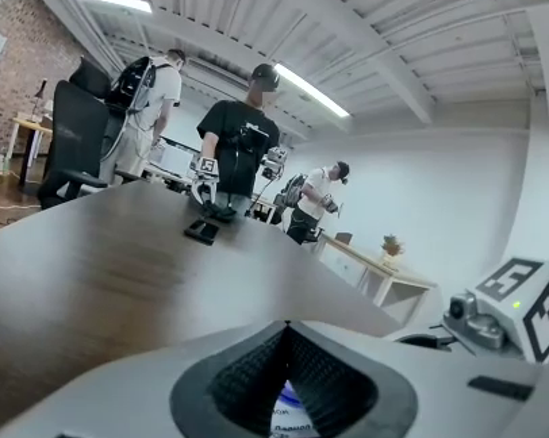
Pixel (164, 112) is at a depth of 142 cm.
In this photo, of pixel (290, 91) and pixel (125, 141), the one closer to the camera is pixel (125, 141).
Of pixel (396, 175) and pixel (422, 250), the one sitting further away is pixel (396, 175).
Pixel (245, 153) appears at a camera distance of 108 cm.
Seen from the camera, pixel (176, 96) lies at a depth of 140 cm.
